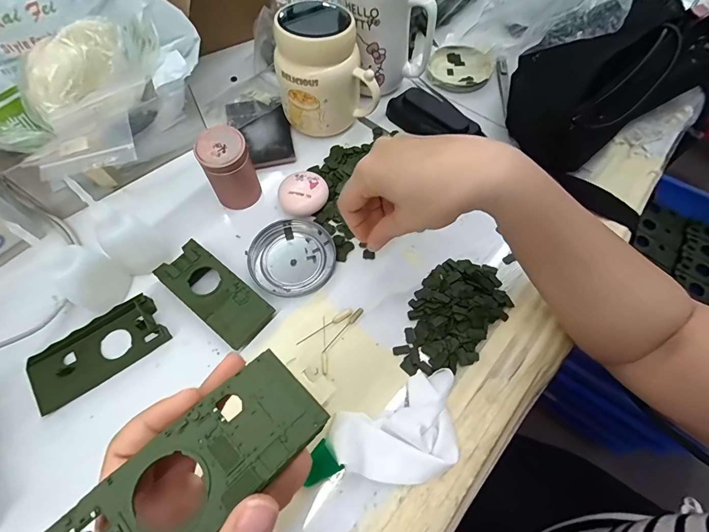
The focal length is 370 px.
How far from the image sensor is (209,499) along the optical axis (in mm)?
145

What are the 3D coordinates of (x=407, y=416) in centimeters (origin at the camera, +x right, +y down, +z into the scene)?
(3.9, 11.0, 27.2)

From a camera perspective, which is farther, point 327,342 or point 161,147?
point 161,147

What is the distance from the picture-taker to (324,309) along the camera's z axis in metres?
0.329

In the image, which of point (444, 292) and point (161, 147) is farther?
point (161, 147)

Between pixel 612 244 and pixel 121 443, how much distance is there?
322mm

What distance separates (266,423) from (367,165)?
17.7 cm

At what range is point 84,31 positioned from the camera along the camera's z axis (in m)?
0.301

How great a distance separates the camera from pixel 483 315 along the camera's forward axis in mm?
310

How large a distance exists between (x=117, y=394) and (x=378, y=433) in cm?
21.1

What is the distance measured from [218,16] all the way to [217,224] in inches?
11.40

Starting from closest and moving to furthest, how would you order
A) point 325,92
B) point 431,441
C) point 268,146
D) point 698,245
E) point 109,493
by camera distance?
point 109,493
point 431,441
point 325,92
point 268,146
point 698,245

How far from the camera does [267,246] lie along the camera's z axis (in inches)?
14.02

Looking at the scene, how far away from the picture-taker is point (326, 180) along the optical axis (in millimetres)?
383

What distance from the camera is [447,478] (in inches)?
10.60

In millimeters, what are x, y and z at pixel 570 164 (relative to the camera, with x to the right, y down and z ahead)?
(213, -100, 366)

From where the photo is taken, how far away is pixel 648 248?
2.327ft

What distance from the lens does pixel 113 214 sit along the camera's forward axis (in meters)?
0.287

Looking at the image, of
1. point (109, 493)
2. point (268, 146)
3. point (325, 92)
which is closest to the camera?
point (109, 493)

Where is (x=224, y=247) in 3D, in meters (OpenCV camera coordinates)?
(-0.124, -0.018, 0.355)

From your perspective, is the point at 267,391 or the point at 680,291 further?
the point at 680,291

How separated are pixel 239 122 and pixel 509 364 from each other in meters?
0.376

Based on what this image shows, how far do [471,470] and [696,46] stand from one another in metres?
0.506
